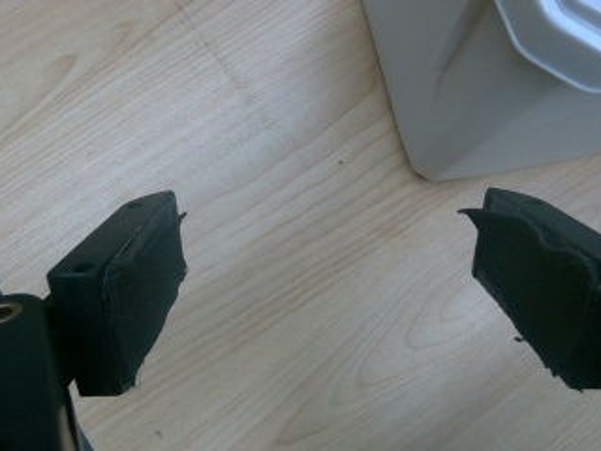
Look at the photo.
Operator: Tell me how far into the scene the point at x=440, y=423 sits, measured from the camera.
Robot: 191 millimetres
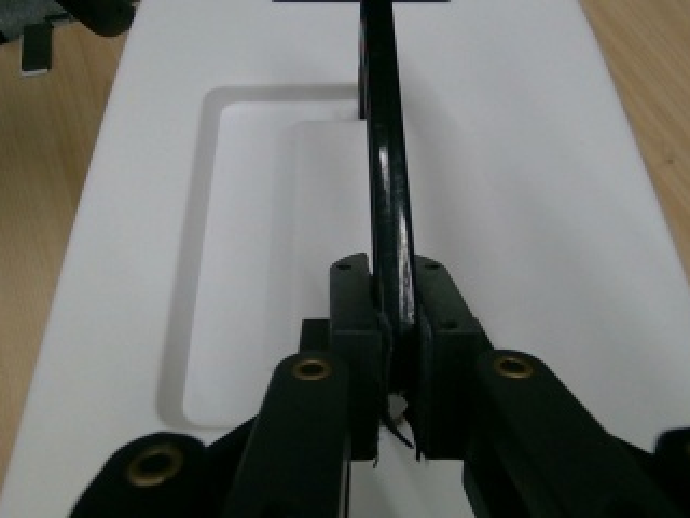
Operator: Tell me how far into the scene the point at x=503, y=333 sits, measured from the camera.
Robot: 143 millimetres
